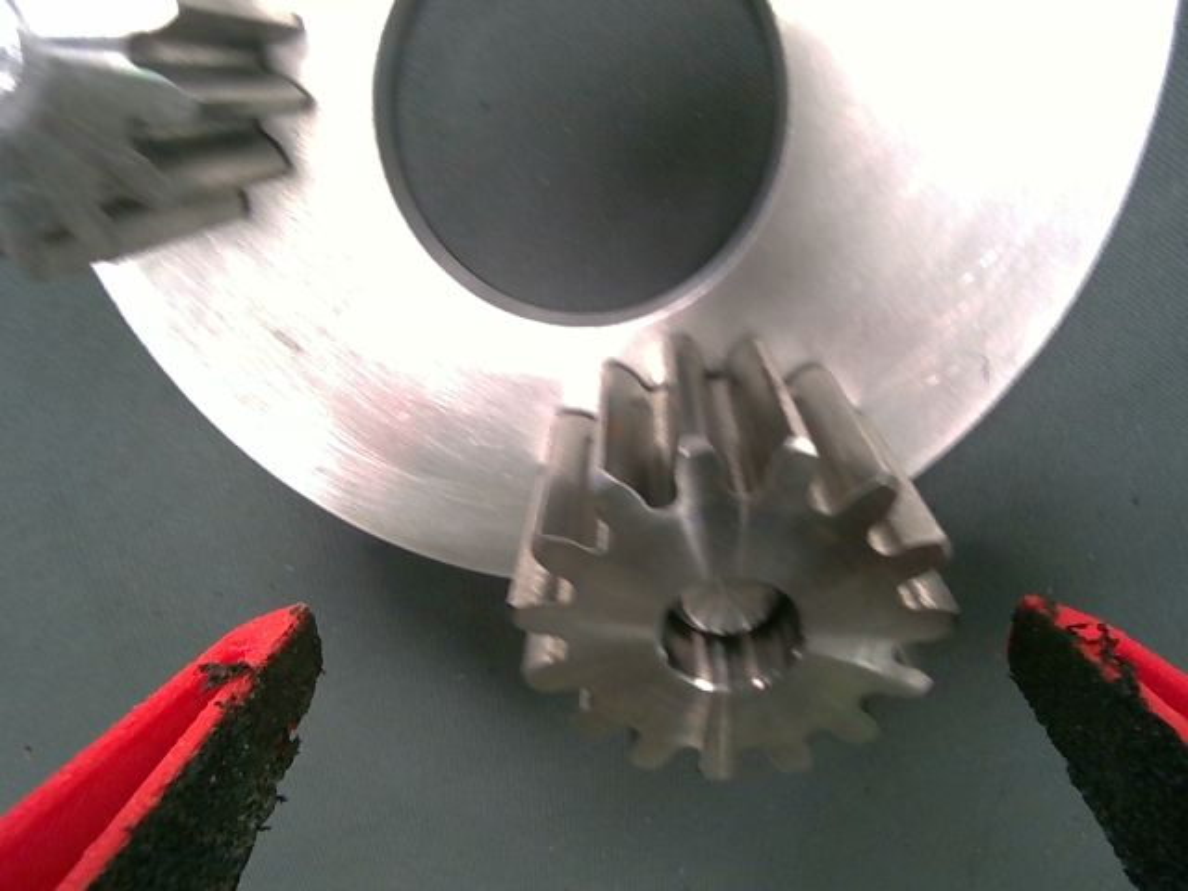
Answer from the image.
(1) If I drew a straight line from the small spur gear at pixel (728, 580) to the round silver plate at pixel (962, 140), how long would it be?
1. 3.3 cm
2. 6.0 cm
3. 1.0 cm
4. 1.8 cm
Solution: 2
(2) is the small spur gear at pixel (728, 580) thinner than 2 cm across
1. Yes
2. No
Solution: 2
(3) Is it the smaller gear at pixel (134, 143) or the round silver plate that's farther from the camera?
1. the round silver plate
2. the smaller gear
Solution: 1
